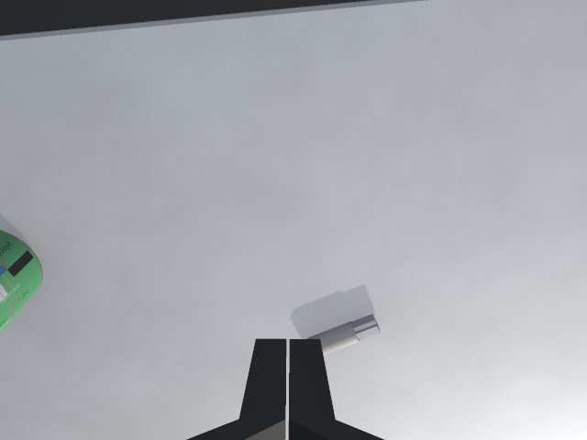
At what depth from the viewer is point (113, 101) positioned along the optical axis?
0.225 m

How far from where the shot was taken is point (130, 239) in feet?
0.858

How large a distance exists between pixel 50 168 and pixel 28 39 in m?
0.066

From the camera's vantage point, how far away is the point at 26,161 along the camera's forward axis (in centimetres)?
23.8

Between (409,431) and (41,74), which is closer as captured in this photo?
(41,74)

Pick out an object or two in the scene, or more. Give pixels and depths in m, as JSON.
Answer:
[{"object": "plug", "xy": [348, 334], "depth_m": 0.281}]

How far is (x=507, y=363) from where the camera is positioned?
31.2 centimetres

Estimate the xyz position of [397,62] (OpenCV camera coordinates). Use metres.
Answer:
(0.052, -0.079, 0.219)

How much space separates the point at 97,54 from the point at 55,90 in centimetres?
3.0

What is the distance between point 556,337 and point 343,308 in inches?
5.99

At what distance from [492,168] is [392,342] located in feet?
0.441

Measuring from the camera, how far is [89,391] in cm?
31.7

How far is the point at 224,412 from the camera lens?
0.329 meters

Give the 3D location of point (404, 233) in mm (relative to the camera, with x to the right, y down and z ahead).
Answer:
(67, 8, 263)

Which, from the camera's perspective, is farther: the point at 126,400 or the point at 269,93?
the point at 126,400

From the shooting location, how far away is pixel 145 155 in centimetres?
23.8

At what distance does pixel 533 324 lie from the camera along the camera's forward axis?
29.6 centimetres

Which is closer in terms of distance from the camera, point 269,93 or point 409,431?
point 269,93
